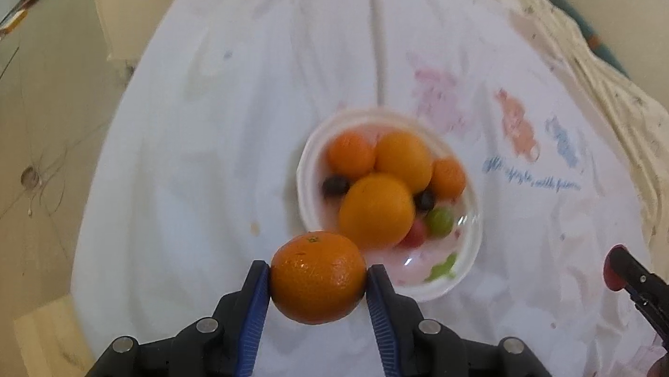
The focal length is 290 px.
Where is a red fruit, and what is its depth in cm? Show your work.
Position in the image: (416, 236)
Opposite edges: (408, 248), (425, 222)
Apparent size = sqrt((425 - 408)**2 + (248 - 222)**2) = 31 px
Real size ~ 2.8 cm
Depth = focal length * real size / apparent size = 290 * 2.8 / 31 = 26.2 cm
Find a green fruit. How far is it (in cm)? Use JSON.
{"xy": [439, 221], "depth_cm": 26.2}
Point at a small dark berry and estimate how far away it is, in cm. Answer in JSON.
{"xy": [334, 185], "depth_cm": 25.0}
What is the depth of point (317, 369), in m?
0.191
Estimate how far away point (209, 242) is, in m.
0.197
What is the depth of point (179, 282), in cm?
17.8
